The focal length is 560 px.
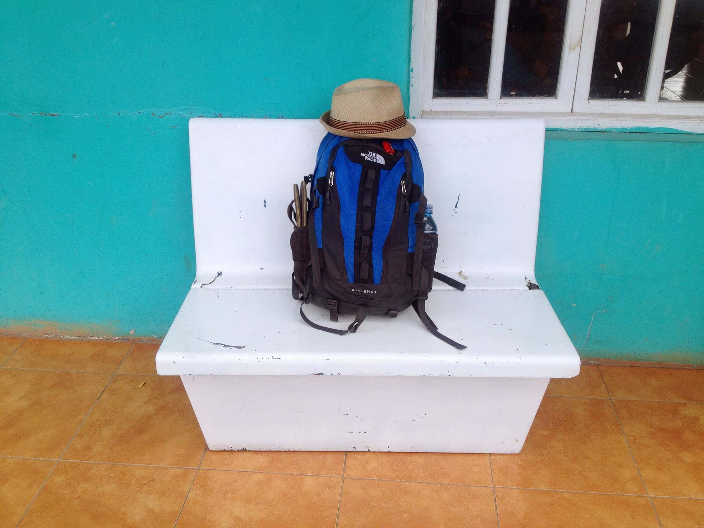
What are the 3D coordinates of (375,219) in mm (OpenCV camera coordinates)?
(72, -138, 1722)

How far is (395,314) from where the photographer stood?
5.95ft

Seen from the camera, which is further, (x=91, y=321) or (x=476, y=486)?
(x=91, y=321)

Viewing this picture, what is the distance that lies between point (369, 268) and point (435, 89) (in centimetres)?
81

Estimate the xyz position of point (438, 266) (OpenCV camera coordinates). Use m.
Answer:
(0.32, 0.01, 2.08)

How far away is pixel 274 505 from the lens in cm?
182

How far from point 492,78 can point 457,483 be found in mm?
1461

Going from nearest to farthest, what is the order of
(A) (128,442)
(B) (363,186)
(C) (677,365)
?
1. (B) (363,186)
2. (A) (128,442)
3. (C) (677,365)

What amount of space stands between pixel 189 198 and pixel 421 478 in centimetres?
140

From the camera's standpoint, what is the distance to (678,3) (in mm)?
1965

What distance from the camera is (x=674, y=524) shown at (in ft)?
5.76

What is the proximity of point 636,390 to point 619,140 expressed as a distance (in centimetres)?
104

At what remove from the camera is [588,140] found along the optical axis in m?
2.09

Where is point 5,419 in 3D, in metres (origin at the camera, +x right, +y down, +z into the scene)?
(-1.35, 0.61, 2.16)

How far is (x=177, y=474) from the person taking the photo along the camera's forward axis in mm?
1931

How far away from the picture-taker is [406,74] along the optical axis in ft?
6.59

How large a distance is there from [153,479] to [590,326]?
185 cm

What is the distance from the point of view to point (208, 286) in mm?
1992

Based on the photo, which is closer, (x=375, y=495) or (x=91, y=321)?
(x=375, y=495)

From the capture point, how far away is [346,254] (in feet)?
5.78

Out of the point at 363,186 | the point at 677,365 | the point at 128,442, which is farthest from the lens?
the point at 677,365

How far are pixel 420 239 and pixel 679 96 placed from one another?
3.93 ft
